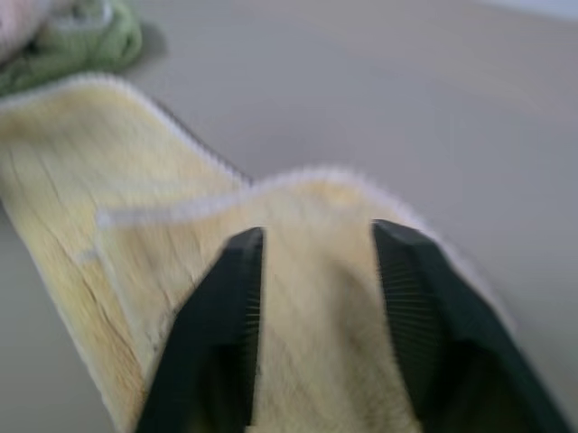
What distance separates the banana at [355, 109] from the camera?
not visible
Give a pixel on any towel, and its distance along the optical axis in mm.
[307, 297], 125 mm
